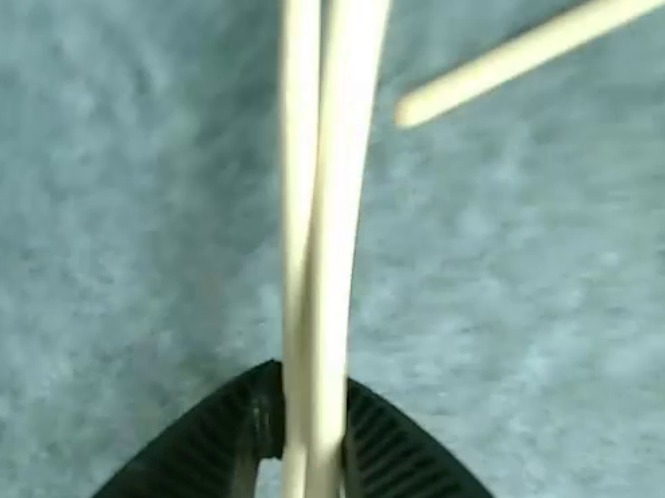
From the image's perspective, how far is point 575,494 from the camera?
17.9 cm

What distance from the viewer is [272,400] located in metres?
0.119

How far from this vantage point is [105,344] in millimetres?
156

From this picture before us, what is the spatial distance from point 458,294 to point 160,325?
76 millimetres

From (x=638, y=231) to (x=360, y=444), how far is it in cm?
9.1

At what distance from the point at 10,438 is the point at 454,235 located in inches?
5.17

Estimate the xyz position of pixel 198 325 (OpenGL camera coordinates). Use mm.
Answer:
(-34, -20, -155)

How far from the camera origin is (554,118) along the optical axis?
14.0 cm

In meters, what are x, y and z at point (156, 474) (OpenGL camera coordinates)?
(-0.028, -0.036, -0.095)

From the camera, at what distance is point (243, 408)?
0.113m

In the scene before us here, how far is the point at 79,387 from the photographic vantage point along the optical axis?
160mm

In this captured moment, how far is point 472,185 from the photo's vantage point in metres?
0.145

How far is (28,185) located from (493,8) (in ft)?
0.362

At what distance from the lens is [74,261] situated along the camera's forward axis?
148 mm

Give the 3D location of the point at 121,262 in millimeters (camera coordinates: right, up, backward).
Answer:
(-52, -3, -149)

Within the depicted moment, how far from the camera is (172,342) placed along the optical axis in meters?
0.156

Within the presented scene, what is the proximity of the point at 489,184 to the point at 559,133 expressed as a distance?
19 millimetres

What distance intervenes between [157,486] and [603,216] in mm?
116
